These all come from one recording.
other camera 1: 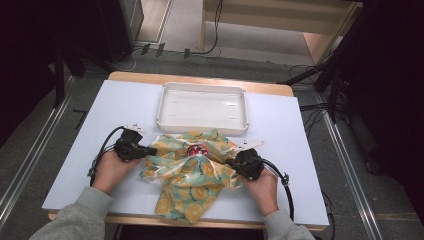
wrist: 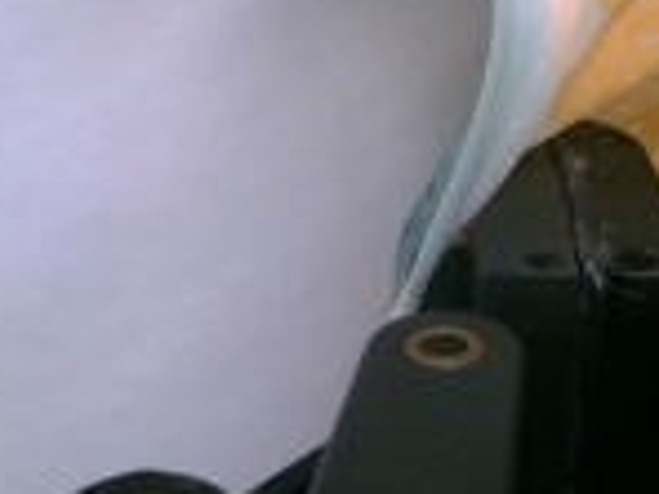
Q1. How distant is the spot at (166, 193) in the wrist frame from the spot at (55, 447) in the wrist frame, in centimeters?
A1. 2.8

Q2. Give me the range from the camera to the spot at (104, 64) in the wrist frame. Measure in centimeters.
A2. 11.0

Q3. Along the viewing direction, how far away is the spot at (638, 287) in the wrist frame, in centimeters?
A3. 7.5

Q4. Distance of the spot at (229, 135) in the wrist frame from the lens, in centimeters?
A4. 11.0

